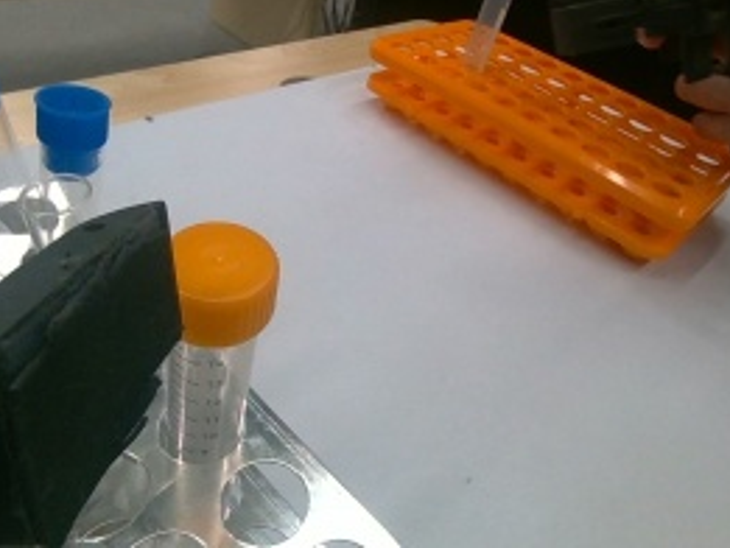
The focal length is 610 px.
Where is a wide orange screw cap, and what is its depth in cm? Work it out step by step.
Location: (225, 258)
Edge pixels: (226, 225), (226, 345)
Size in pixels = 345 − 225 = 120 px
Real size ≈ 2.2 cm
Depth = focal length × real size / size in pixels = 610 × 2.2 / 120 = 11.2 cm
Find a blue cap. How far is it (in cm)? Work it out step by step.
Location: (71, 104)
Edge pixels: (72, 85), (72, 171)
Size in pixels = 171 − 85 = 86 px
Real size ≈ 2.2 cm
Depth = focal length × real size / size in pixels = 610 × 2.2 / 86 = 15.6 cm
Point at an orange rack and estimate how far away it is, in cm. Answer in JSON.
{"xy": [611, 160], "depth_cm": 34.8}
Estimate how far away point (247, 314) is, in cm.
10.6
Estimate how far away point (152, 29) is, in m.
2.077
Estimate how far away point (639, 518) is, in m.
0.221
